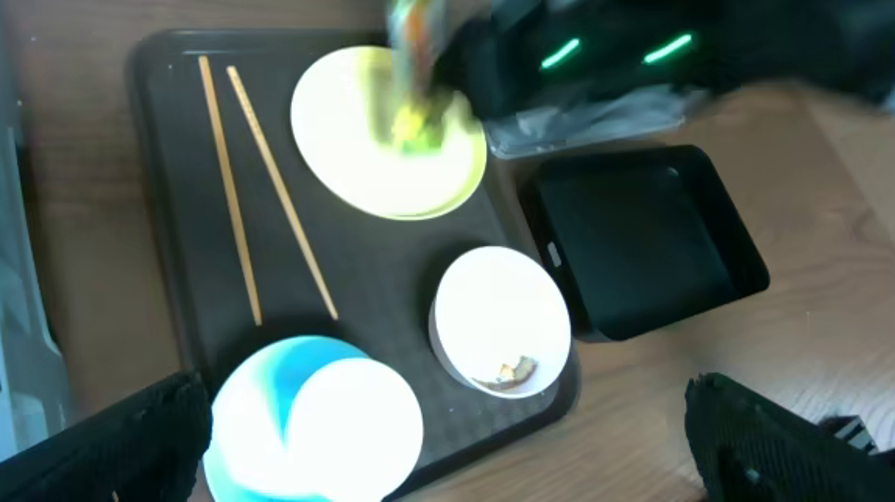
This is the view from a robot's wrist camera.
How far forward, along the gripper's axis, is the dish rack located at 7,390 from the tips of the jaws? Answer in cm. Approx. 9.3 cm
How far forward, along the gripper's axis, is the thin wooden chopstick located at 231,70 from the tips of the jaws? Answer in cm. Approx. 38.2 cm
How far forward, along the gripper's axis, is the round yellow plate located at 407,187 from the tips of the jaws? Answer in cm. Approx. 35.8 cm
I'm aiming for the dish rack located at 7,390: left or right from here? Left
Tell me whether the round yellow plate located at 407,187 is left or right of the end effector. Left
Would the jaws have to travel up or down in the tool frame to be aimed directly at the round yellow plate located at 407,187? Down
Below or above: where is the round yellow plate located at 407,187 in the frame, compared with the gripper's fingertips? Above
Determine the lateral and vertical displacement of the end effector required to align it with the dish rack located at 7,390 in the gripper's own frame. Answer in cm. 19.1 cm left and 9.0 cm down
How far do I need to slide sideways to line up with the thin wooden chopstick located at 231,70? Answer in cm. 18.7 cm left
